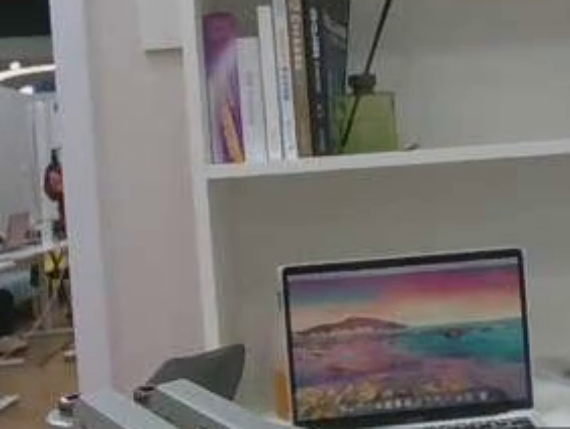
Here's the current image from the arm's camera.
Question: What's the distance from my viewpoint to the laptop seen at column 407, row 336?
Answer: About 97.3 cm.

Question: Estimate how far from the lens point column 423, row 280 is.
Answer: Approximately 97.0 cm.

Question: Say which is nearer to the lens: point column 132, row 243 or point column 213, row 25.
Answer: point column 213, row 25

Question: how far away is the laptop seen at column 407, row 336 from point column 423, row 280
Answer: ~7.2 cm

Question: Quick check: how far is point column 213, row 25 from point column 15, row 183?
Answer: Around 540.4 cm.

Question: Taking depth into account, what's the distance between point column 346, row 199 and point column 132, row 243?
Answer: About 34.6 cm, straight-line.

